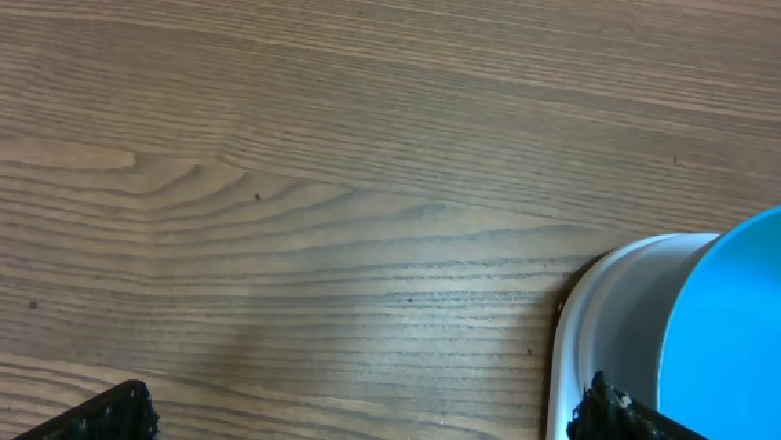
Input: how far left or right do the fingers have to go to be in line with the blue scoop
Output: 0.173 meters to the right, roughly.
